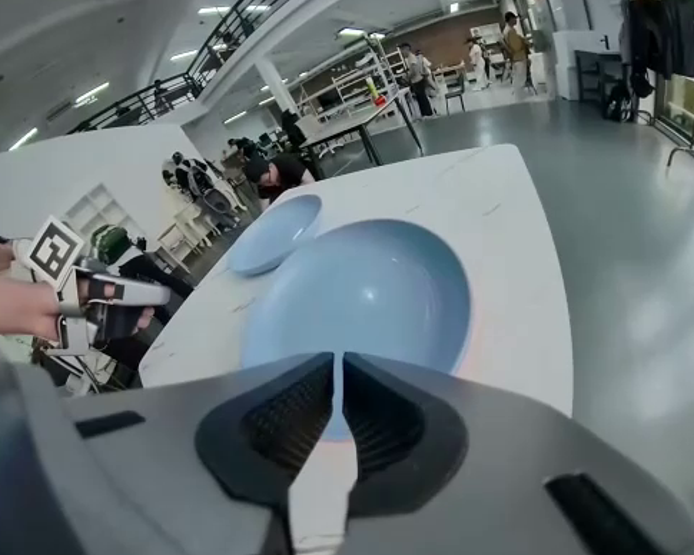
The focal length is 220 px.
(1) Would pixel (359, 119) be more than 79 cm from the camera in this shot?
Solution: yes
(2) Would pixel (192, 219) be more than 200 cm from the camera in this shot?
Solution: yes
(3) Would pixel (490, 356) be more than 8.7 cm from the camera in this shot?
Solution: yes
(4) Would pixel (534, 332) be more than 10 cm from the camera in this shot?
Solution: yes
